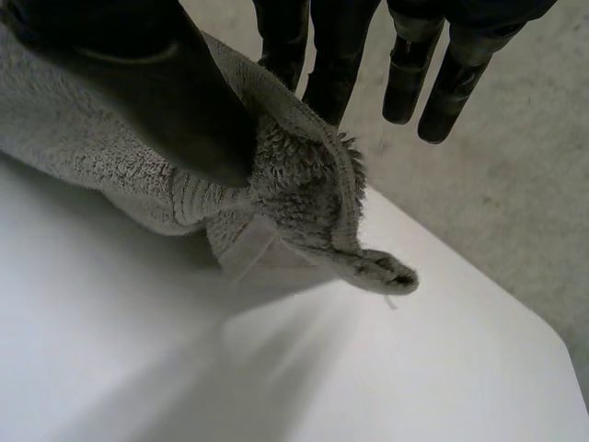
Q: Of the point at 537,370 and the point at 560,282, which one is farther from the camera?
A: The point at 560,282
Q: Of the point at 491,319 and the point at 511,396, which one is farther from the camera?
A: The point at 491,319
Q: Find the depth of the point at 581,106.
A: 21.0 inches
Q: How distant is the point at 491,319 from the point at 560,282?
A: 6.4 inches
Q: Find the distance between the point at 511,396 and the point at 571,135.
A: 15.5 inches
Q: What distance is there between the point at 581,106 and the point at 537,370?
A: 15.3 inches
